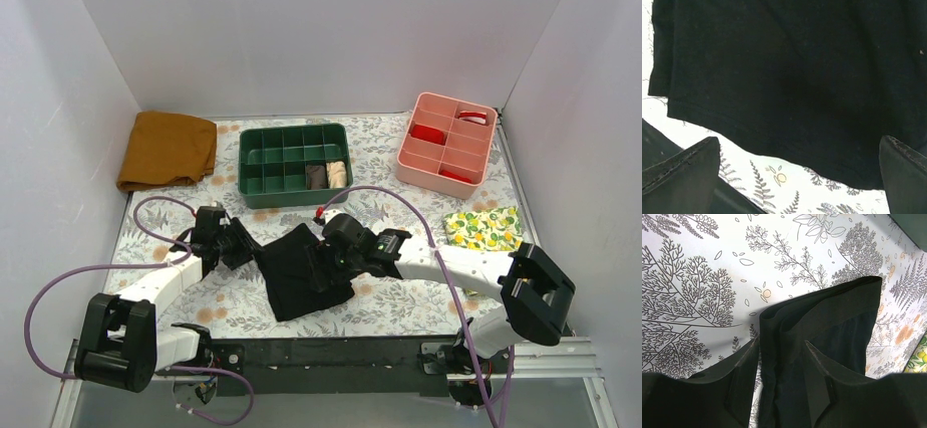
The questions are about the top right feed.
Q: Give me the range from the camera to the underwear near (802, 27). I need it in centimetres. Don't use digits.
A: nineteen centimetres
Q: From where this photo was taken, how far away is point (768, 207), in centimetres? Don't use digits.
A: twenty-six centimetres
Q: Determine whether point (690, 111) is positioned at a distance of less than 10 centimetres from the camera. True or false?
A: false
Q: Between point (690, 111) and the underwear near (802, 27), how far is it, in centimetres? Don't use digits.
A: eleven centimetres
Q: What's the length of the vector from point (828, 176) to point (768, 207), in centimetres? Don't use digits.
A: six centimetres
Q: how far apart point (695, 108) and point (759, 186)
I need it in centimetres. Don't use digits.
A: eight centimetres
